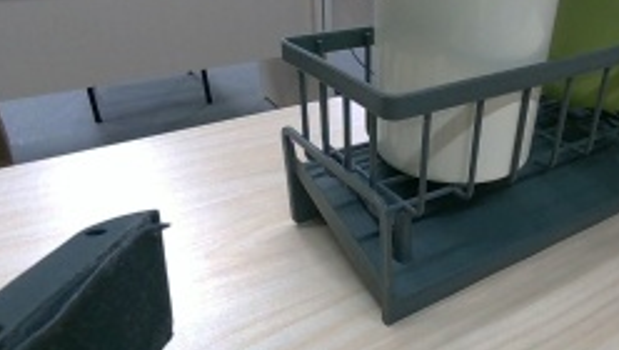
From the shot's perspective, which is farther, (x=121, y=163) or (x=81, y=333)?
(x=121, y=163)

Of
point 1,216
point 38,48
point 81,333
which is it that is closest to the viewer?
point 81,333

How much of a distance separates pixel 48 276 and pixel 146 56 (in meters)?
1.511

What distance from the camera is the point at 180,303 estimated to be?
0.857 feet

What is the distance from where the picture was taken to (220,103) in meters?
2.221

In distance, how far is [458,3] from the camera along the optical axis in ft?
0.671

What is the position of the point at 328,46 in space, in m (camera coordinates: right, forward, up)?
(0.010, 0.271, 0.063)

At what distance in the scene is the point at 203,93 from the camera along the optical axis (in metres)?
2.311

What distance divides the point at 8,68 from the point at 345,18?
2.944 ft

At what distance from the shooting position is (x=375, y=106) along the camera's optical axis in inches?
7.76

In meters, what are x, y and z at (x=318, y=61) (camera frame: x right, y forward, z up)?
(0.004, 0.232, 0.048)

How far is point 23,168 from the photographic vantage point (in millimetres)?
401

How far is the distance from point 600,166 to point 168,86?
2265 millimetres

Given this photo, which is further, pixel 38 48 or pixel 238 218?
pixel 38 48

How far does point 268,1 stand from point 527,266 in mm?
1417

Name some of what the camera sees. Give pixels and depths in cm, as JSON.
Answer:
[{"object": "basket", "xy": [475, 226], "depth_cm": 26.4}]

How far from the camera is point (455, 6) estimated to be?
20.5 centimetres

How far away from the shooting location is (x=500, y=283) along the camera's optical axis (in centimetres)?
25.6
